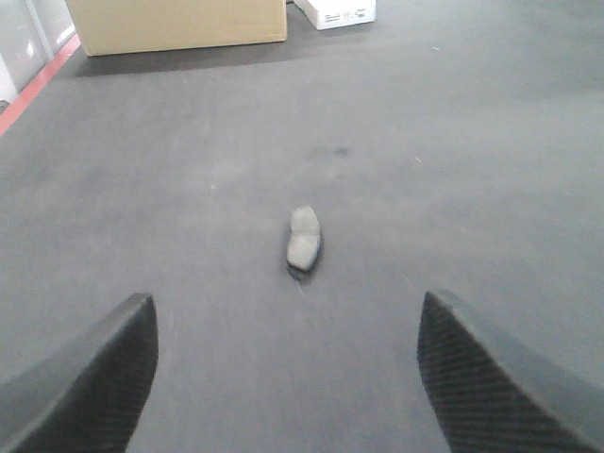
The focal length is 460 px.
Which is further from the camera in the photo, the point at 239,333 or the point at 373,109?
the point at 373,109

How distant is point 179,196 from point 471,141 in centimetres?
40.4

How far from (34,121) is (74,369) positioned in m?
0.853

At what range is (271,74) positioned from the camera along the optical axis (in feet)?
2.956

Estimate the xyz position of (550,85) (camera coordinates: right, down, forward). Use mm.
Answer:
(426, -197, 769)

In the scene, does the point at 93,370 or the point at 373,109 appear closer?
the point at 93,370

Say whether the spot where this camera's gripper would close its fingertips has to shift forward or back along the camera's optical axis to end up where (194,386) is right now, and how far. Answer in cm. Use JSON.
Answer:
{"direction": "forward", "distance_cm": 26.5}

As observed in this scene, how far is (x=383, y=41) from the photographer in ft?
3.263

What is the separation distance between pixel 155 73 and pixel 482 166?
66.8 centimetres

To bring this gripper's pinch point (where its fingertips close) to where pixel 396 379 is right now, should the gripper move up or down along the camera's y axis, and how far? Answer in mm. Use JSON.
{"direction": "down", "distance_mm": 99}

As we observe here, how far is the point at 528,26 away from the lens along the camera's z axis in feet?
3.244

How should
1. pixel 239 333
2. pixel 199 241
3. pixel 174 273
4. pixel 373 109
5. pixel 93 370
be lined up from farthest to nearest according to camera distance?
pixel 373 109 > pixel 199 241 > pixel 174 273 > pixel 239 333 > pixel 93 370

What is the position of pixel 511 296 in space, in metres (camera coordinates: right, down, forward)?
(0.202, 0.084, 0.431)

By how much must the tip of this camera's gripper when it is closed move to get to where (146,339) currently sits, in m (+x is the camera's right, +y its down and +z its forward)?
(-0.034, 0.002, -0.009)

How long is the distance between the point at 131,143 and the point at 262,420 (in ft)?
1.688

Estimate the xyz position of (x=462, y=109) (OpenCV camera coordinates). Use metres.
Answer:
(0.268, -0.151, 0.728)

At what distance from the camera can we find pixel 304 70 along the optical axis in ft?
2.969

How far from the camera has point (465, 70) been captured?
84.1cm

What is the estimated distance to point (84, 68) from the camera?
1008 mm

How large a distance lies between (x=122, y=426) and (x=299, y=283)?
37.0 cm

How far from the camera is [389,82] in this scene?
2.719ft

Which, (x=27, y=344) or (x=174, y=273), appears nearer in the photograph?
(x=27, y=344)

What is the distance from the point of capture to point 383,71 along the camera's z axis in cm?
87.0

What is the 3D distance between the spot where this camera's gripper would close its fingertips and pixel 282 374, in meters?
0.253

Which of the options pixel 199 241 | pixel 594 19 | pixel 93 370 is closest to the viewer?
pixel 93 370

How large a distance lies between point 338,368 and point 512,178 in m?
0.356

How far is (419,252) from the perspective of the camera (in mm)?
486
